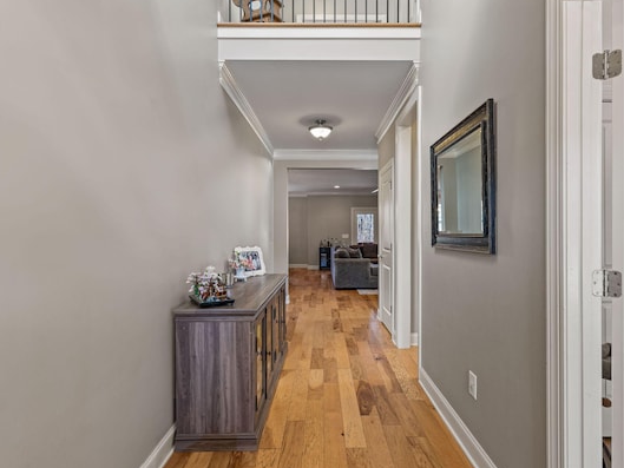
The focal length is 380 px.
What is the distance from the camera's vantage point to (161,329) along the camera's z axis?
1995 millimetres

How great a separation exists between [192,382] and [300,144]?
425cm

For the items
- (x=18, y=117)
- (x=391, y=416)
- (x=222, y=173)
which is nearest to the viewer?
(x=18, y=117)

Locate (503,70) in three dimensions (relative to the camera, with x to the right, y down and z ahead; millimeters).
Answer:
(834, -714, 1604)

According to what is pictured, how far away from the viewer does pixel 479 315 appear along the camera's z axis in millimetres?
1862

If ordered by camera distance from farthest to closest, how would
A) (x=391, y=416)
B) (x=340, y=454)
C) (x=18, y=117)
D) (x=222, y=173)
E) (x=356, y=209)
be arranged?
(x=356, y=209) → (x=222, y=173) → (x=391, y=416) → (x=340, y=454) → (x=18, y=117)

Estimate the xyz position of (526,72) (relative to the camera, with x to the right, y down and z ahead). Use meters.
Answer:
(0.83, -0.62, 1.42)

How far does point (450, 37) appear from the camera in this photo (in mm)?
2250

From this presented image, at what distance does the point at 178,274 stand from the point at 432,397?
6.26ft

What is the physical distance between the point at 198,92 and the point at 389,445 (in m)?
2.47

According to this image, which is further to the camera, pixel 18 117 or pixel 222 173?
pixel 222 173

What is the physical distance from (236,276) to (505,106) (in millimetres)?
2508

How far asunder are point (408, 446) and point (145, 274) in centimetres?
169

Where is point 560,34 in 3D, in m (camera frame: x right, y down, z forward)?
(0.83, -0.66, 1.21)

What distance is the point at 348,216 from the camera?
12.7 m

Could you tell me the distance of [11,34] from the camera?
1.09 meters

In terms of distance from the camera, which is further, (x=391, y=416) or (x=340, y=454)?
(x=391, y=416)

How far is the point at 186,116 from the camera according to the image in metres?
2.34

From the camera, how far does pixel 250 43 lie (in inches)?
115

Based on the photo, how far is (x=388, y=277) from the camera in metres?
4.46

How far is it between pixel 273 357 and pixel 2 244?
2135 millimetres

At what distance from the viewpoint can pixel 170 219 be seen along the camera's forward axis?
211 cm

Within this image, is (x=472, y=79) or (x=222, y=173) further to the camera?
(x=222, y=173)
